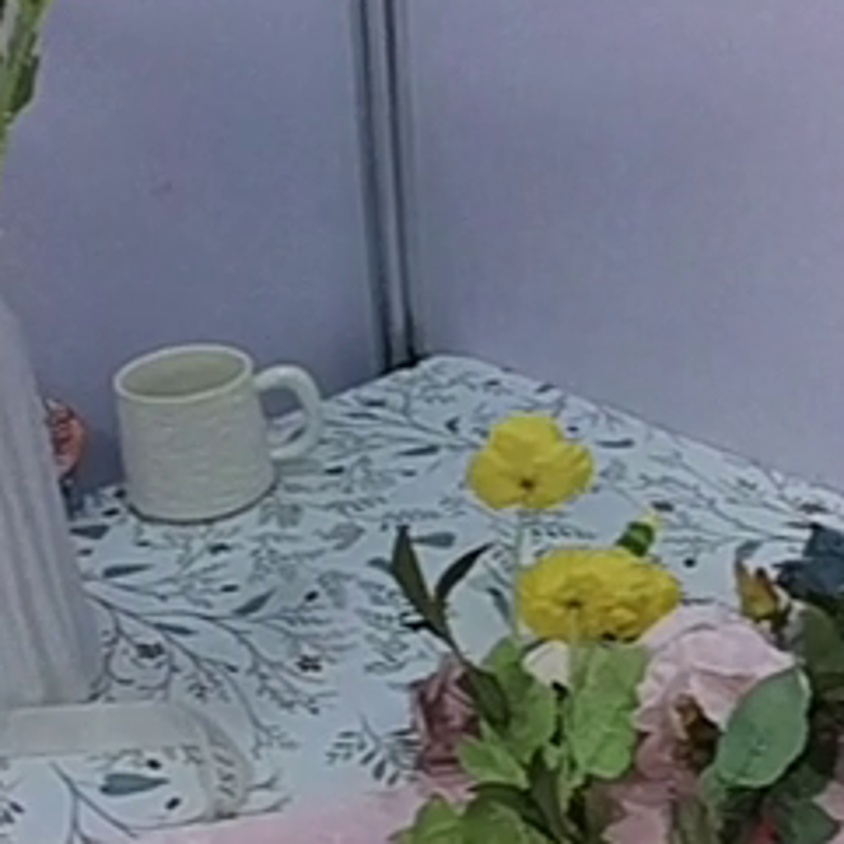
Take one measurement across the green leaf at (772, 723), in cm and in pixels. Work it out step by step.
Physical size ~ 5.2 cm
Edges: (734, 787), (801, 676)
Apparent size = sqrt((801 - 734)**2 + (787 - 676)**2) = 130 px
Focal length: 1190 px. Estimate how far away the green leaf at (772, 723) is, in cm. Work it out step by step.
Depth = focal length * physical size / apparent size = 1190 * 5.2 / 130 = 47.6 cm
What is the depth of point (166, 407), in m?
0.698
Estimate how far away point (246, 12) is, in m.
0.825
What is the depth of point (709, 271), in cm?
76.5
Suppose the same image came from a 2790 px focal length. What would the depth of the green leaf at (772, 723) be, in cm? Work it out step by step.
Depth = focal length * physical size / apparent size = 2790 * 5.2 / 130 = 111.6 cm
